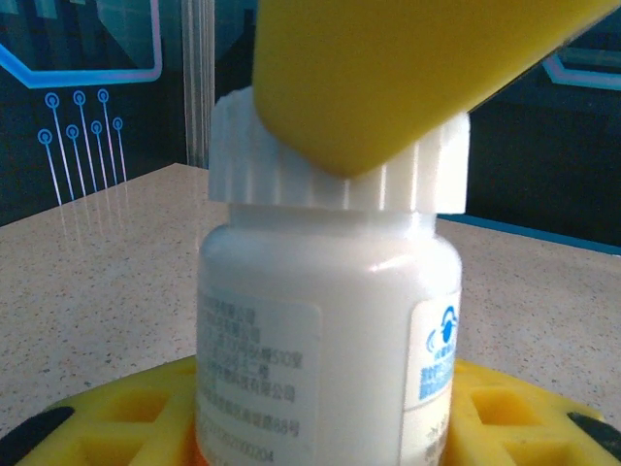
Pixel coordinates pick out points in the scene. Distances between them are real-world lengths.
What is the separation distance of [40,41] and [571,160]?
0.683m

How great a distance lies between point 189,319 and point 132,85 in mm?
403

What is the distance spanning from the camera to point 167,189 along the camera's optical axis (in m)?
0.558

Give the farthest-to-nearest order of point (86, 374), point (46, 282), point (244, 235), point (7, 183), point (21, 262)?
point (7, 183) → point (21, 262) → point (46, 282) → point (86, 374) → point (244, 235)

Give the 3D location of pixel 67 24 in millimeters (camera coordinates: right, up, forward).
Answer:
(-283, 241, 435)

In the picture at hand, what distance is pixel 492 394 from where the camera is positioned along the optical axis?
0.229 feet

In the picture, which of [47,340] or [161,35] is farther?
[161,35]

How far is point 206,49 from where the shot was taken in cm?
62.1

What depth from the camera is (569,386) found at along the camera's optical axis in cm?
27.9

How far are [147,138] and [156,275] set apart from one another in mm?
325

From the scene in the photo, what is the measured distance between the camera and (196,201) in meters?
0.528

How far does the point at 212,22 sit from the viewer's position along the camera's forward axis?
2.002 ft

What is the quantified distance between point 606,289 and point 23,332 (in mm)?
560

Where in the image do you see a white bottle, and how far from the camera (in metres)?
(325, 331), 0.047 metres

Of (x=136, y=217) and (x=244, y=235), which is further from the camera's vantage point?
(x=136, y=217)

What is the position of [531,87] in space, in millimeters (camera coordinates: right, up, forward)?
(301, 197, 510)

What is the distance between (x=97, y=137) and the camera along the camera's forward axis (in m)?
0.507

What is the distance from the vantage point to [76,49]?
0.451 metres
